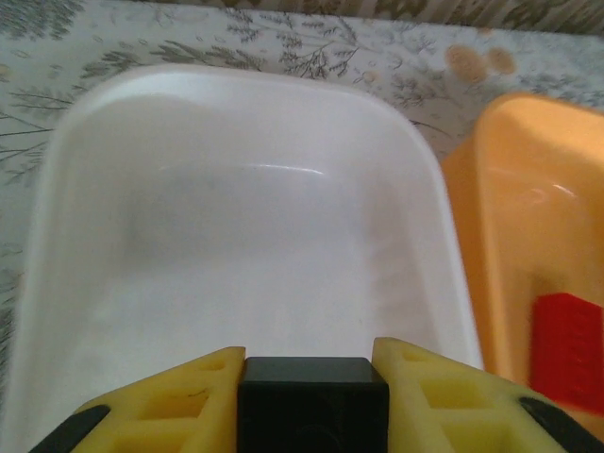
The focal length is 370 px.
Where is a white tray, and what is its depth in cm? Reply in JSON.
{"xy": [254, 236], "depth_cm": 20.4}
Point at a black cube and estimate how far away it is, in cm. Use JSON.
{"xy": [311, 401], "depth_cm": 7.0}
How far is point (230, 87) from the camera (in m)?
0.161
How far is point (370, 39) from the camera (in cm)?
28.1
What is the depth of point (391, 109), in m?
0.177
